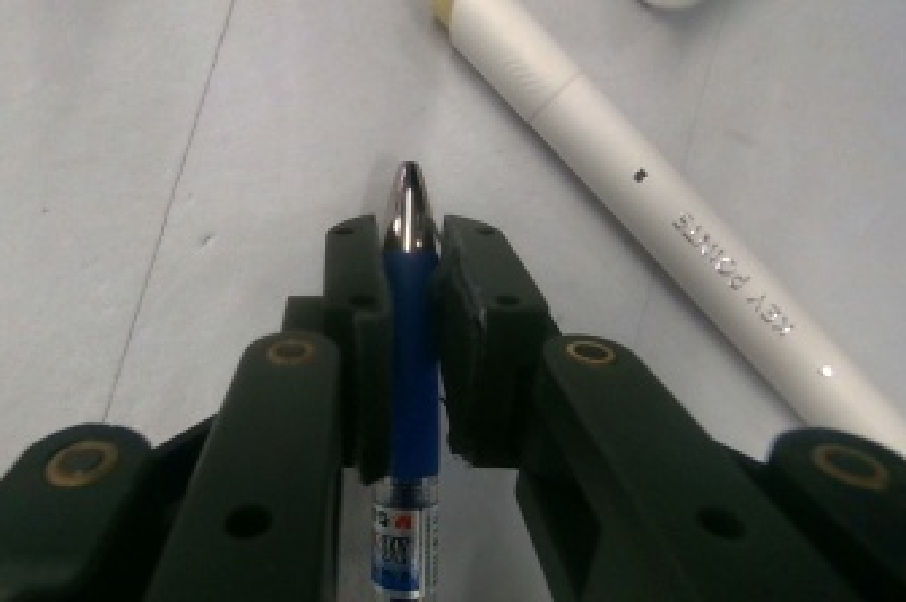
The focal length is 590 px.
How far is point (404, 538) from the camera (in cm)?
9.3
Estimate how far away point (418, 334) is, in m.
0.092
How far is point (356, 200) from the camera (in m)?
0.109
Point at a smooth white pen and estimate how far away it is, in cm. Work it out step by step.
Position in the image: (501, 38)
Opposite edges: (659, 261), (710, 214)
Apparent size = √((710 − 659)² + (261 − 214)²) = 69 px
Actual size ≈ 1.1 cm
Distance = focal length × actual size ÷ apparent size = 590 × 1.1 ÷ 69 = 9.4 cm
